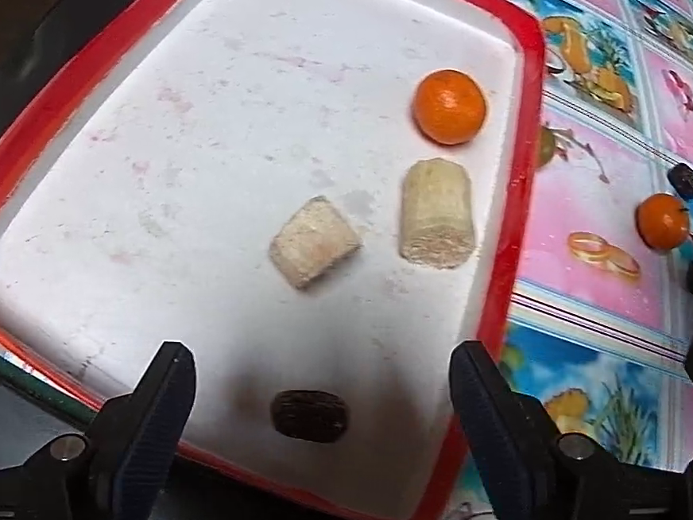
Suppose the tangerine at (447, 105) and the dark date at (311, 415) switched positions. On which side of the tangerine at (447, 105) would the dark date at (311, 415) then be, right or left?
Right
From the camera's view, to catch the tangerine at (447, 105) before it topples sideways into the dark date at (311, 415), put the support on its right or left side?
Left
Which side of the red-rimmed white tray at (529, 147) do I nudge, right or left, so it ends up closer to the middle of the image?
Right
